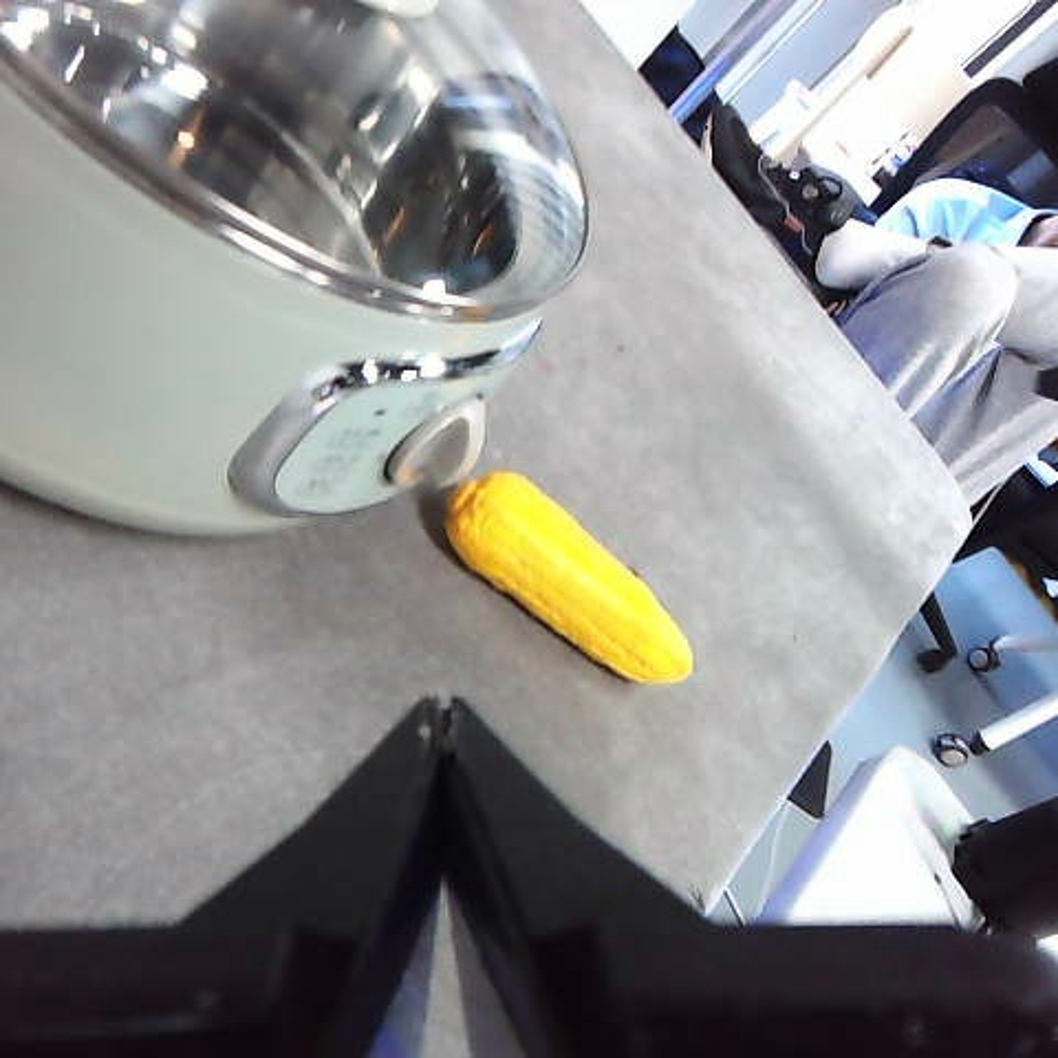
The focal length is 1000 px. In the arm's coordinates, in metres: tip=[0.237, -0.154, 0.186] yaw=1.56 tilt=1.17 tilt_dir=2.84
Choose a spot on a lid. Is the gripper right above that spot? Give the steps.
Lid: at (375, 144)
Where the gripper would land: (35, 1051)
Offset right in the picture ≈ 0.027 m
Offset up in the picture ≈ 0.327 m
Picture right, in the arm's axes = (cos(yaw), sin(yaw)) = (cos(1.56), sin(1.56)) = (0.011, 1.000)
Picture up, in the arm's axes = (-sin(yaw), cos(yaw)) = (-1.000, 0.011)
Move = offset right * picture right + offset up * picture up = 0.027 * (0.011, 1.000) + 0.327 * (-1.000, 0.011) = (-0.327, 0.031) m
Goal = tip + move = (0.237, -0.154) + (-0.327, 0.031) = (-0.090, -0.123) m
Length of the move = sqrt((-0.327)^2 + 0.031^2) = 0.328 m
Lined up (within 0.02 m)? 0.328 >= 0.02, so no
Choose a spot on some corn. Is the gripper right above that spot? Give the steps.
Corn: at (508, 530)
Where the gripper would land: (35, 1051)
Offset right in the picture ≈ 0.131 m
Offset up in the picture ≈ 0.207 m
Picture right, in the arm's axes = (cos(yaw), sin(yaw)) = (cos(1.56), sin(1.56)) = (0.011, 1.000)
Picture up, in the arm's axes = (-sin(yaw), cos(yaw)) = (-1.000, 0.011)
Move = offset right * picture right + offset up * picture up = 0.131 * (0.011, 1.000) + 0.207 * (-1.000, 0.011) = (-0.206, 0.133) m
Goal = tip + move = (0.237, -0.154) + (-0.206, 0.133) = (0.031, -0.021) m
Length of the move = sqrt((-0.206)^2 + 0.133^2) = 0.245 m
Lined up (within 0.02 m)? 0.245 >= 0.02, so no
